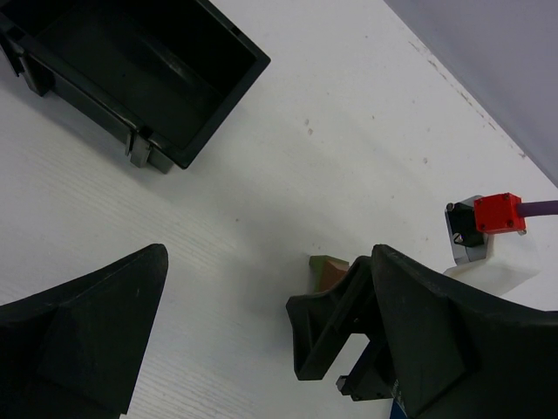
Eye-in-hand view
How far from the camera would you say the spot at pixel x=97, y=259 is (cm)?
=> Approximately 26.7cm.
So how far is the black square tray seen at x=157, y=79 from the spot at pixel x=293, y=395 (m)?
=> Close to 0.323m.
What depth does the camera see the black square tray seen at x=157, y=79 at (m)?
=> 0.308m.
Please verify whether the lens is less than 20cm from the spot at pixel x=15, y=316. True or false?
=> True.
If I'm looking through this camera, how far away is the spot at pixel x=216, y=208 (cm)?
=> 31.7cm from the camera.
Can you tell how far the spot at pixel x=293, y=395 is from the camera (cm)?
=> Roughly 32.6cm from the viewpoint.
